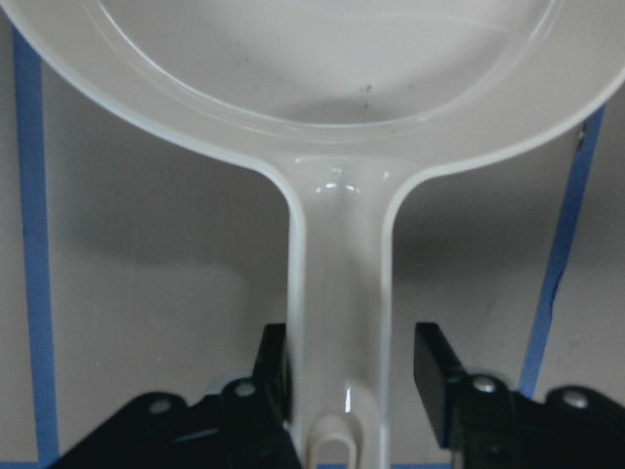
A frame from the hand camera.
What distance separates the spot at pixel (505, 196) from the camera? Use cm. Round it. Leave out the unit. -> 21
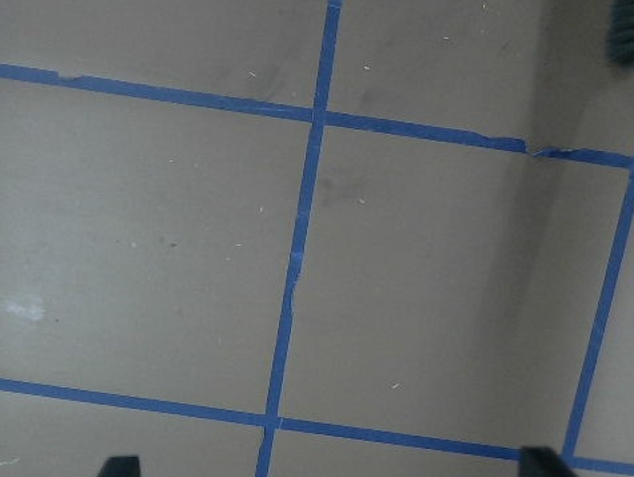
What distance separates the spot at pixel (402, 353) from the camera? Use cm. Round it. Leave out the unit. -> 48
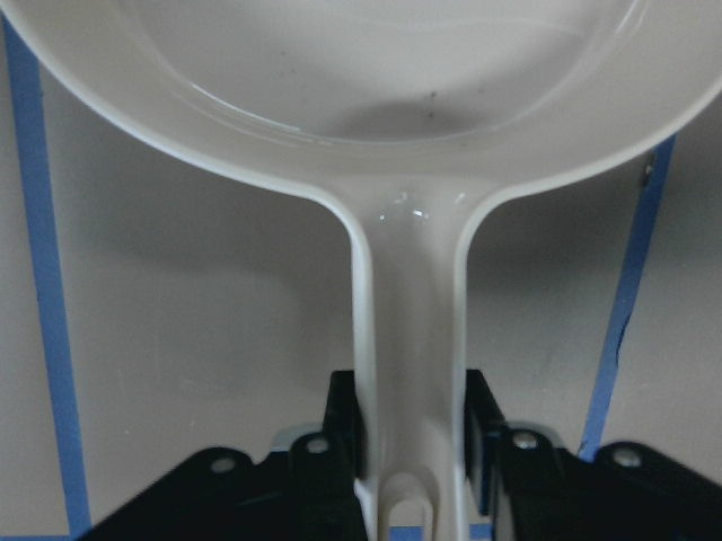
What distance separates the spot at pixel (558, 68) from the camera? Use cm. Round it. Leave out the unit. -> 19
